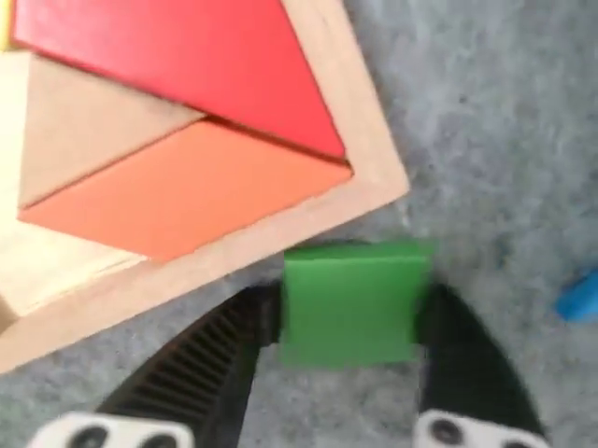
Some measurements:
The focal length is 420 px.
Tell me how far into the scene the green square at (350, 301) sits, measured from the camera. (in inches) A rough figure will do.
4
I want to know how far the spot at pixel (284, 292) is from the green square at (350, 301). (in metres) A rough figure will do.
0.02
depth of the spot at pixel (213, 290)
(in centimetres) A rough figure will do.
11
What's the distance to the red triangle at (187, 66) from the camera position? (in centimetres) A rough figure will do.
8
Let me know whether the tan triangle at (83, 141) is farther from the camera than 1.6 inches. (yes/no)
Yes
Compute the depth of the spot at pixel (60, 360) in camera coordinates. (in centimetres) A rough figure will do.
12
